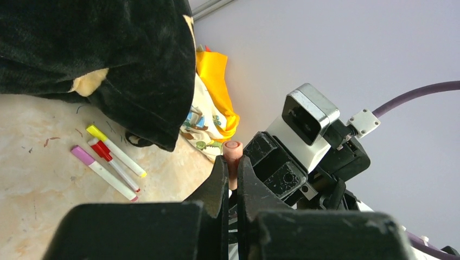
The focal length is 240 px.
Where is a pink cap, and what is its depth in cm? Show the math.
Pixel: (77, 151)
Endpoints: (73, 147), (92, 163)
Span in the image = sqrt((92 - 73)**2 + (163 - 147)**2) = 25 px
Actual span ~ 3.2 cm
Depth = focal length * actual span / span in the image = 240 * 3.2 / 25 = 30.7 cm
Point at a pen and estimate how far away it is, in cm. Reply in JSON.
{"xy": [96, 143], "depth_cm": 33.2}
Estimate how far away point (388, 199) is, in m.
0.616
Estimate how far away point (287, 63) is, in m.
0.717
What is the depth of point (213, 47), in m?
0.800
